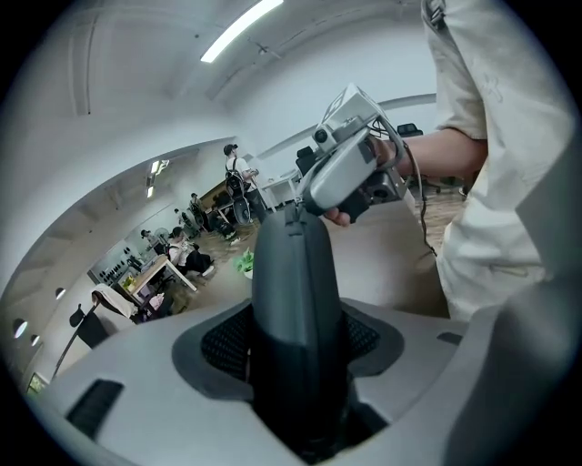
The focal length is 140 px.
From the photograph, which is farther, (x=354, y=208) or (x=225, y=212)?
(x=225, y=212)

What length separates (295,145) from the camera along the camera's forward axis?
2.72 meters

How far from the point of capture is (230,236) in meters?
3.34

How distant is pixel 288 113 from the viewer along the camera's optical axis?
2.24 metres

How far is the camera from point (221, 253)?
2.85 meters

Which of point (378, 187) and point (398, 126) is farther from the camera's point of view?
point (398, 126)

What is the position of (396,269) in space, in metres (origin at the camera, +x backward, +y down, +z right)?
(-0.272, 0.091, 0.254)

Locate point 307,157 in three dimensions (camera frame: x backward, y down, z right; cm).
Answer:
(-265.0, -154.2, 38.8)

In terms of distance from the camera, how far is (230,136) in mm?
2632

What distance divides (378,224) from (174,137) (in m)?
3.02

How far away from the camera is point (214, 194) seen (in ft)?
15.16

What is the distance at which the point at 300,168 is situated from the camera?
2778mm

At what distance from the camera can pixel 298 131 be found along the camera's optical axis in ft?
7.97

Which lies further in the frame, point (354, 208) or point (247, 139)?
point (247, 139)

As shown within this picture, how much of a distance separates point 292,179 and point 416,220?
2716 mm

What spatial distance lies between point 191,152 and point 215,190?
1.64 m

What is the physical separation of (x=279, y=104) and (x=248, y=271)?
319.9 centimetres
